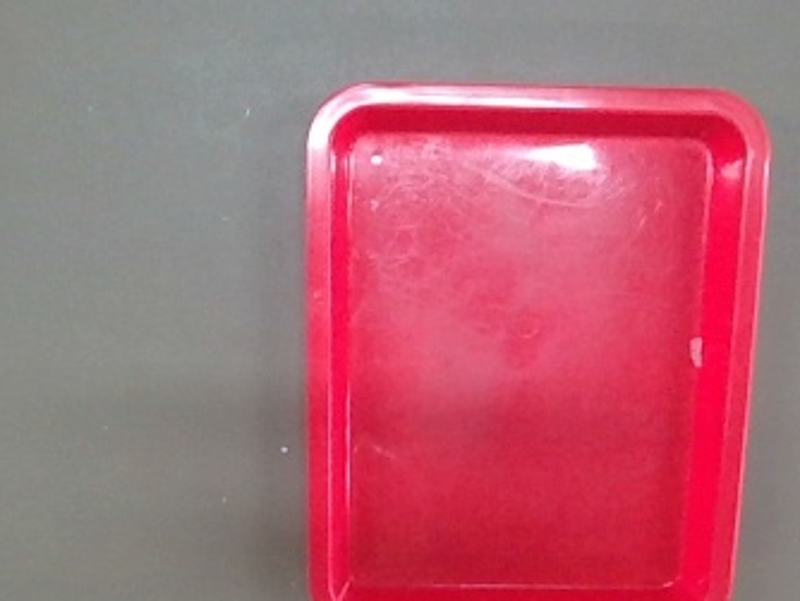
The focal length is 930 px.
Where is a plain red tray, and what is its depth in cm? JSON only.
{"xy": [535, 257], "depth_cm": 56.2}
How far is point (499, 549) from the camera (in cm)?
59.9
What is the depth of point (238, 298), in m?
0.57
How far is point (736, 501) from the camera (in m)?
0.57
